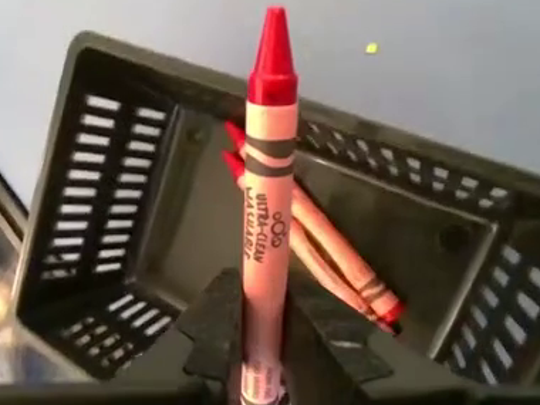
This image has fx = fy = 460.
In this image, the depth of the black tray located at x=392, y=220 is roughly 16.4 centimeters.
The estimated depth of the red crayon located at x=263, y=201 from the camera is 8.3 centimeters.
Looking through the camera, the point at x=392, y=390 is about 5.8 centimeters away.
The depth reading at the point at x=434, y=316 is 16.1 centimeters.
